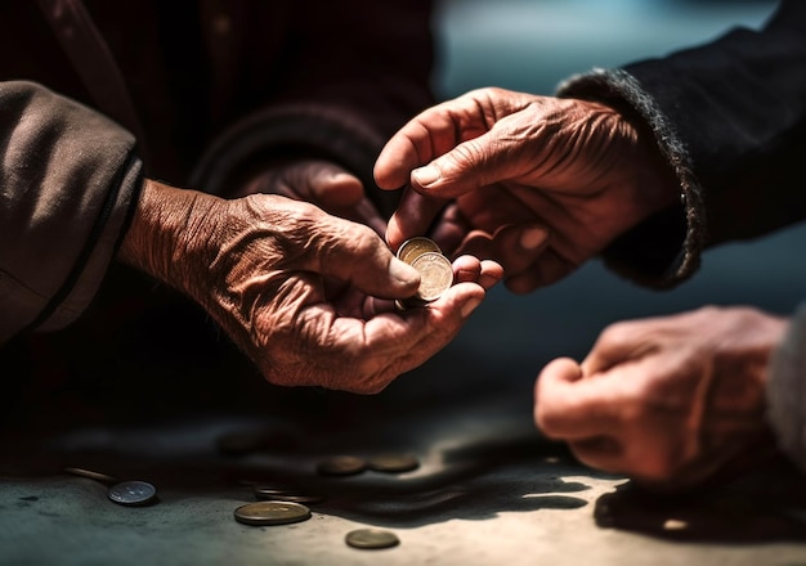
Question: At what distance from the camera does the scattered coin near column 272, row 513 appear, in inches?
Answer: Looks like 20.6 inches.

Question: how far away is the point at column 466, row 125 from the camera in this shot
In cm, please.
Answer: Somewhere near 60.5 centimetres.

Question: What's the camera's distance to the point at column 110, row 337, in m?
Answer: The camera is 0.698 metres from the point at column 110, row 337.

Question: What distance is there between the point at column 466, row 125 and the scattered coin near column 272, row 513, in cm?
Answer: Looks like 17.5 centimetres.

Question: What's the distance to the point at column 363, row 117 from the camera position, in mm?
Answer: Maybe 702 millimetres.

